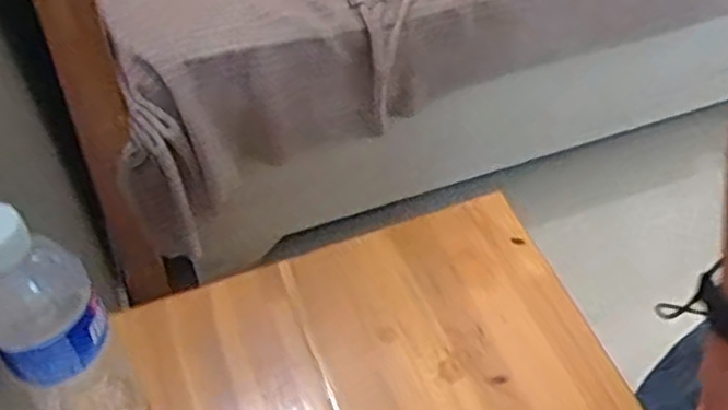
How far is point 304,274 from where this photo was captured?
0.619 meters

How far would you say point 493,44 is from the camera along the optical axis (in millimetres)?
1050

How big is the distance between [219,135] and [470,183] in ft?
1.813

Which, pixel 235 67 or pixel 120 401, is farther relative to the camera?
pixel 235 67

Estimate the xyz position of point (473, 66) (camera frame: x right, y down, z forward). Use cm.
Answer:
(15.7, -19.9, 106.4)

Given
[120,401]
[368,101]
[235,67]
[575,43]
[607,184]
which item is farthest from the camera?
[607,184]

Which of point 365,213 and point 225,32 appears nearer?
point 225,32

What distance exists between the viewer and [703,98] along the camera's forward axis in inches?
56.93

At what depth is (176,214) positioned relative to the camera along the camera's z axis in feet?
3.382

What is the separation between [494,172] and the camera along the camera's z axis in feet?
4.466

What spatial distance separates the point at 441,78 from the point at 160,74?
38.5 cm

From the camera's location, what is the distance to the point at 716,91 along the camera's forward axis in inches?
56.70

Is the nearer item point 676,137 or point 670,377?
point 670,377

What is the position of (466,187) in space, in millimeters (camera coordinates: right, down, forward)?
(189, -32, 1368)

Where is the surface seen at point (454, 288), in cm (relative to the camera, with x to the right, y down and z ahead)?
(7.7, 7.1, 62.7)

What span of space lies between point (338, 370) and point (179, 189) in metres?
0.512

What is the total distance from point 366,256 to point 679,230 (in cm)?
103.4

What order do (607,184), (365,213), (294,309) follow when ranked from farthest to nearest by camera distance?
(607,184) > (365,213) > (294,309)

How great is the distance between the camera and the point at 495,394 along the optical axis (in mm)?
560

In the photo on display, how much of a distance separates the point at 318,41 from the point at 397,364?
1.626ft

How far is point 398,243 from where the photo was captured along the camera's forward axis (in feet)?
2.092

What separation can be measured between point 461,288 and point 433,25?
18.67 inches

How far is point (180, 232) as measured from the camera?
3.450ft
